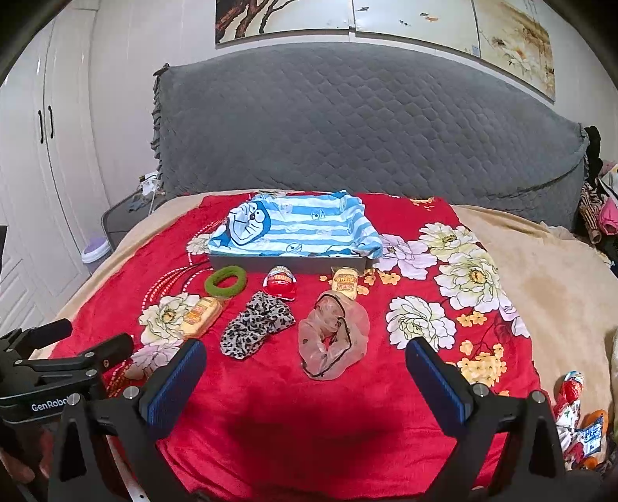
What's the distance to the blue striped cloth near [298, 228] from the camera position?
57.5 cm

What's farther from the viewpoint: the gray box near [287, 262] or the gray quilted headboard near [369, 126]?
The gray quilted headboard

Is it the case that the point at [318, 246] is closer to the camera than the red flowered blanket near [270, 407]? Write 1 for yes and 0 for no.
0

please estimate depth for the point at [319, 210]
60.7 cm

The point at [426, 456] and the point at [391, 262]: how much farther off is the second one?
26.9 cm

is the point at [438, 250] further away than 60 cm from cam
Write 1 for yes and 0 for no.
0

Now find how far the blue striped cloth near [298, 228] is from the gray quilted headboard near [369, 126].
46.5 cm

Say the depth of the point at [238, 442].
18.6 cm

